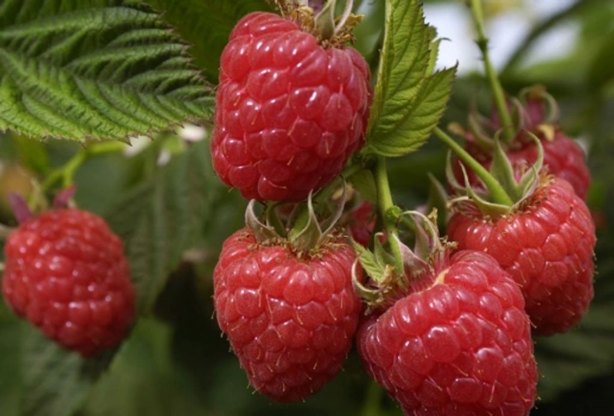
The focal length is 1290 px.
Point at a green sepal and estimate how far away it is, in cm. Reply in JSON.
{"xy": [502, 178], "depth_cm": 18.8}
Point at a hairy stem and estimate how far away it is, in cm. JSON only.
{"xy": [384, 216], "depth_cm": 17.7}
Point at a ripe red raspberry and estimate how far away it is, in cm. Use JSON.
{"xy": [287, 110], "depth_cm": 16.7}
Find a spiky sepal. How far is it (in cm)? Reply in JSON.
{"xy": [412, 264], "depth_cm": 17.2}
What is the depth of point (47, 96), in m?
0.198
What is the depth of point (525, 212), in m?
0.184
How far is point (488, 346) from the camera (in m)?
0.168
